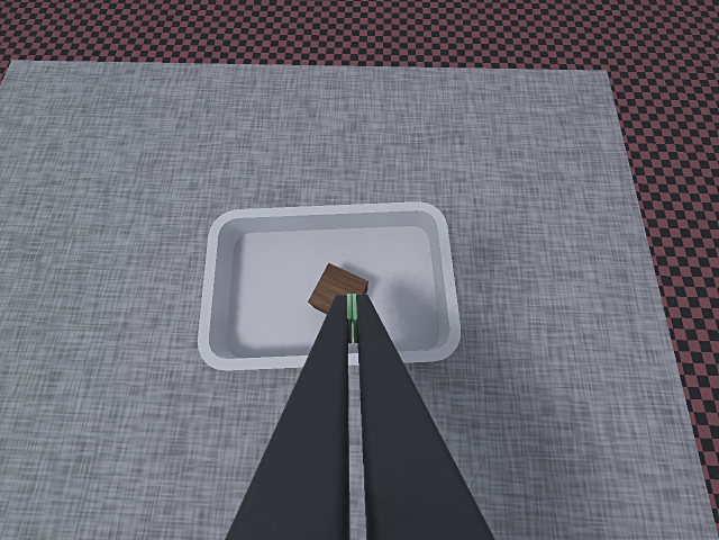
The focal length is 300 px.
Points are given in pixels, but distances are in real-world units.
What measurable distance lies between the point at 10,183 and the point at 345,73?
0.33m

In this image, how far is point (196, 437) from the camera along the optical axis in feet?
0.71

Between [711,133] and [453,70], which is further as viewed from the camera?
[711,133]

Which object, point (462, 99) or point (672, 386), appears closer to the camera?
point (672, 386)

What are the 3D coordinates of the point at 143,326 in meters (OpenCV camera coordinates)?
(-0.171, 0.045, 0.238)

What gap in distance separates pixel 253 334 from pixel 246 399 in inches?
1.86

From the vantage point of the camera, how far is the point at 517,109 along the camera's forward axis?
29.1cm

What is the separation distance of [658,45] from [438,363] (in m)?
1.94

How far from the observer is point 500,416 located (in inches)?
8.59

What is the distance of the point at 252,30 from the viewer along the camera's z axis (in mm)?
1346

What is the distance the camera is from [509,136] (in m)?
0.28

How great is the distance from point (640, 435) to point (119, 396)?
1.247 feet

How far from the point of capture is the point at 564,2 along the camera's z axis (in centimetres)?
137.3

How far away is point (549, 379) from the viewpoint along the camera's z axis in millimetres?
225

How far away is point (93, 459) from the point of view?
213 mm

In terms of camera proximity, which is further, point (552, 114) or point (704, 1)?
point (704, 1)

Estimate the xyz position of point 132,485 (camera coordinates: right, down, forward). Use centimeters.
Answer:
(-15.8, 14.9, 20.9)
